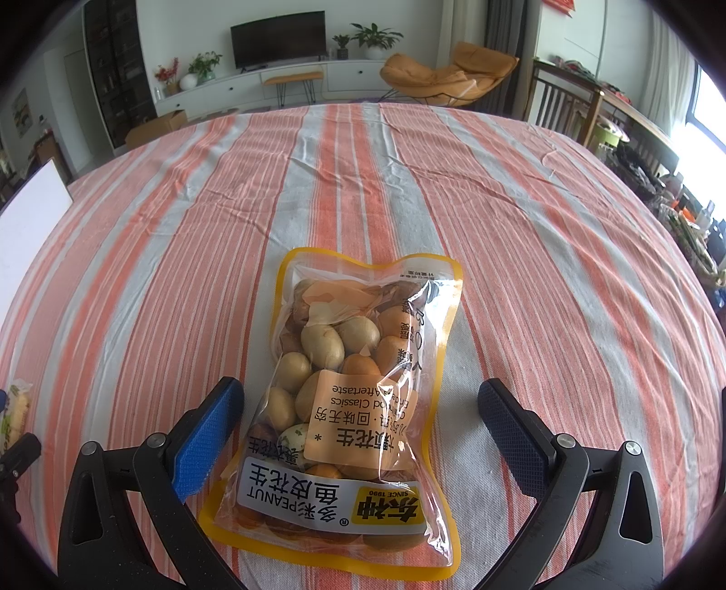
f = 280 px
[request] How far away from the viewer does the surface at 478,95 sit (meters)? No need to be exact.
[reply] Roughly 1.29 m.
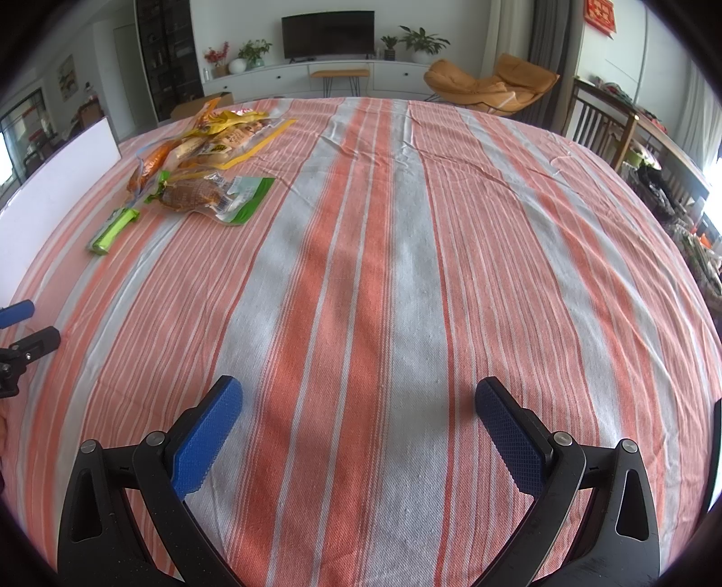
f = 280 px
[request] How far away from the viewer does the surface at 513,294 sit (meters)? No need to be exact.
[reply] Roughly 0.14 m.
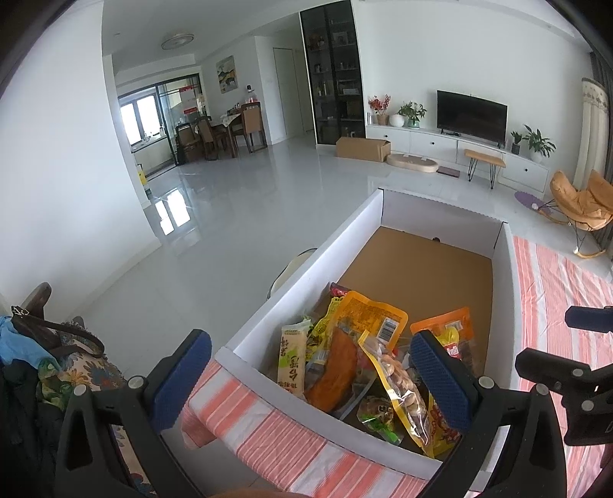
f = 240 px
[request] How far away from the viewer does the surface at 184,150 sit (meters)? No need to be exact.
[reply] Roughly 3.64 m.
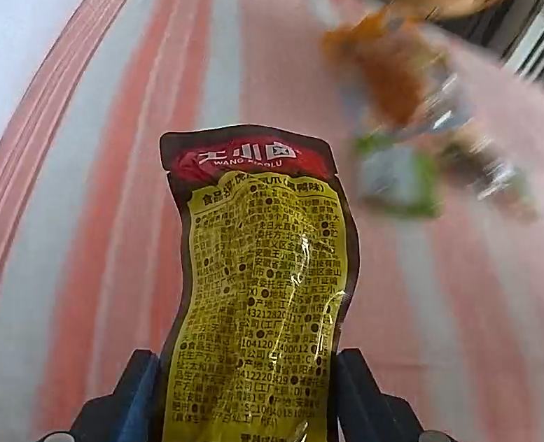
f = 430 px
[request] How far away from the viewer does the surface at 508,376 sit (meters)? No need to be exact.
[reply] Roughly 0.21 m.
